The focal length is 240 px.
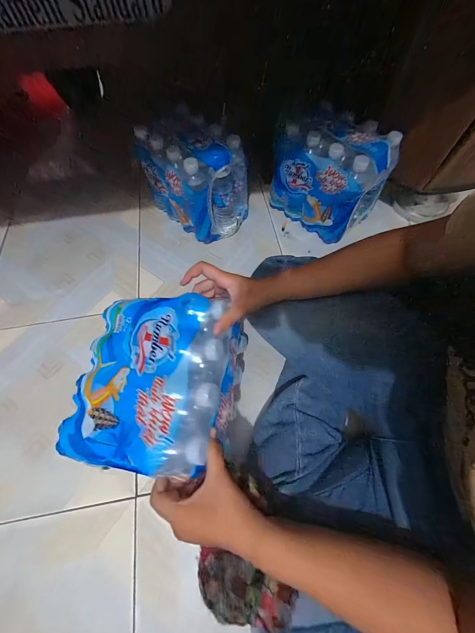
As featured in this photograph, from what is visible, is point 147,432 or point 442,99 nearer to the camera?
point 147,432

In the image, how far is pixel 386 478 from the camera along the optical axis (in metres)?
0.355

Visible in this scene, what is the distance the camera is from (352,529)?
310 millimetres

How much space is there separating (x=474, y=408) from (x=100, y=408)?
0.419 m

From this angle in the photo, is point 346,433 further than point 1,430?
No

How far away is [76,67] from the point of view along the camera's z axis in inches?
19.85

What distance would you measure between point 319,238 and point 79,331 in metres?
0.691

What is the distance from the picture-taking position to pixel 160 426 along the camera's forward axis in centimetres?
29.5

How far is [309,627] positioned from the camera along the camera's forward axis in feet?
0.992

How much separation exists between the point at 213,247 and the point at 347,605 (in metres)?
0.686

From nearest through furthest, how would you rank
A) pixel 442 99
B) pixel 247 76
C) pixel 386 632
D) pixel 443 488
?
pixel 386 632 → pixel 443 488 → pixel 247 76 → pixel 442 99

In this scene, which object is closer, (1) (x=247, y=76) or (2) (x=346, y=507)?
(2) (x=346, y=507)

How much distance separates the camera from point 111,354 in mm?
375

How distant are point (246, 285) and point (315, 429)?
27.0 cm

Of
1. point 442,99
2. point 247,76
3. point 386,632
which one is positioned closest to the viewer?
point 386,632

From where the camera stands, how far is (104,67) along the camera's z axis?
0.485m

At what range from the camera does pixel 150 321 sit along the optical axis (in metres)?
0.376

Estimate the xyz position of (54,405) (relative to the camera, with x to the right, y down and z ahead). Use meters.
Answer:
(-0.389, 0.189, 0.519)

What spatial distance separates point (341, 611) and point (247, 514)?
0.118 m

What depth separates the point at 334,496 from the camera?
33.8 cm

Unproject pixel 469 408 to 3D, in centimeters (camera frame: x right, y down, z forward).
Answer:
(21.2, 8.4, 22.2)

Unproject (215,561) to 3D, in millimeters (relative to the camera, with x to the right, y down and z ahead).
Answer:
(-26, 289, 288)

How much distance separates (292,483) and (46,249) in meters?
0.835
